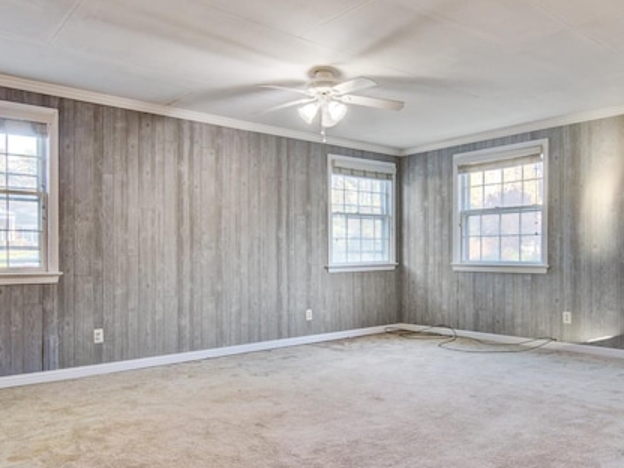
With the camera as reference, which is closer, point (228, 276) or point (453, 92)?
point (453, 92)

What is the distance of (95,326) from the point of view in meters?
4.57

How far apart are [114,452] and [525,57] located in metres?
3.78

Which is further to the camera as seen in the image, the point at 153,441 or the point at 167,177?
the point at 167,177

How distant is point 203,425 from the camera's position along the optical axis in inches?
121

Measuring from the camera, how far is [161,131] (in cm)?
507

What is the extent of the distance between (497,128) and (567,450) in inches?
163

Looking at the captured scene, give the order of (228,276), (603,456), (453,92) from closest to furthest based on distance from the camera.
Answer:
(603,456) → (453,92) → (228,276)

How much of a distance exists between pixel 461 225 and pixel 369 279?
138 cm

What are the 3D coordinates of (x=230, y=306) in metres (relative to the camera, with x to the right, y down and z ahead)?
(-0.88, 0.79, 5.42)

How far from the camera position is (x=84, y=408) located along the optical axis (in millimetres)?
3473

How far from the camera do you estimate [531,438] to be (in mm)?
2744

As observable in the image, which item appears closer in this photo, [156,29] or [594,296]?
[156,29]

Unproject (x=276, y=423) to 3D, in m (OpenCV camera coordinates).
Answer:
(-0.22, 1.19, 3.08)

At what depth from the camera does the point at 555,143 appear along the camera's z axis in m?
5.46

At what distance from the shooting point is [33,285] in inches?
169

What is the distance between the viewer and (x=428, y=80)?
423cm

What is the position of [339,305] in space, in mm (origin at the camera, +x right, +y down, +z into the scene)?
(359, 914, 6345)

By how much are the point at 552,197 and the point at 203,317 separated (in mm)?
3999

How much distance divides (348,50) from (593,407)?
2.98 meters

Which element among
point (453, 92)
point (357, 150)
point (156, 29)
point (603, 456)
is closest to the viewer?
point (603, 456)

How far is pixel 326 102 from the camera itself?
414 cm

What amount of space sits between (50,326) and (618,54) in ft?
16.4
